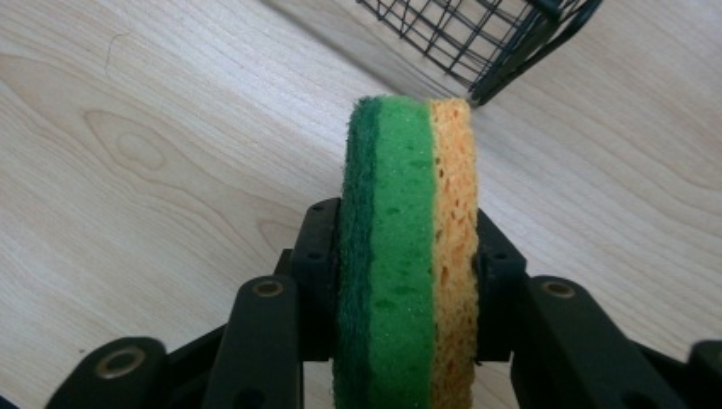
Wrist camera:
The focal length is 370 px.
**How much distance separates the camera from the point at (315, 147) in cm? Roughly is fine. Just the number.**
18

**Not the pixel distance, the real one: how far is the point at (520, 230) from the point at (114, 29) in cm? Roughly is fine. Just the number.**
22

**How far does the sponge at (406, 256) lie from the point of view of this shot in cm? Roughly is fine. Just the number.**
7

**distance from camera to the point at (520, 230) in cm? Roughly is fine. Just the number.**
17

**Depth check: is the point at (561, 391) in front of the point at (319, 94) from the camera's point of view?**
yes

